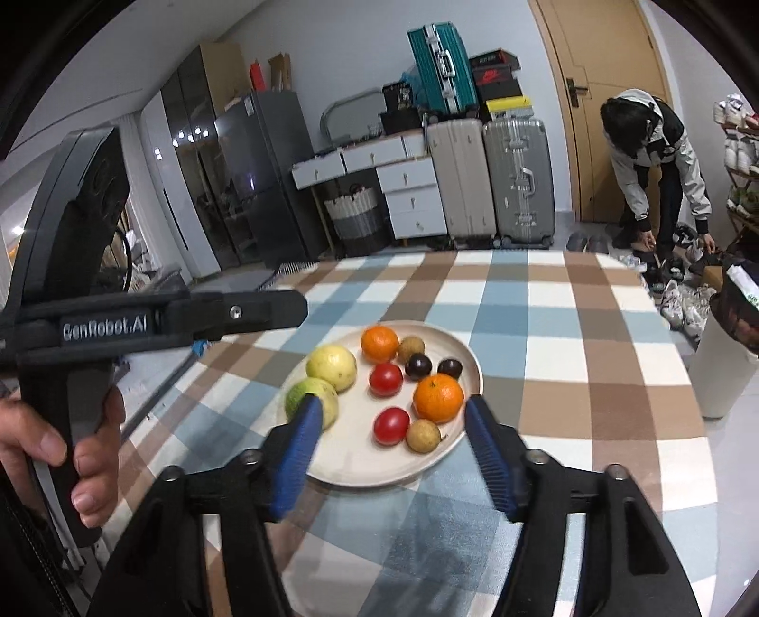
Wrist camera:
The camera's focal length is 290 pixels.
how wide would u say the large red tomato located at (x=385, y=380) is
roughly 35 mm

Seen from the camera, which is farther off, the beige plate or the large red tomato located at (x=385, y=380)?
Farther: the large red tomato

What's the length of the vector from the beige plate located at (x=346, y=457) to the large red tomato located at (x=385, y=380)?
Approximately 88 mm.

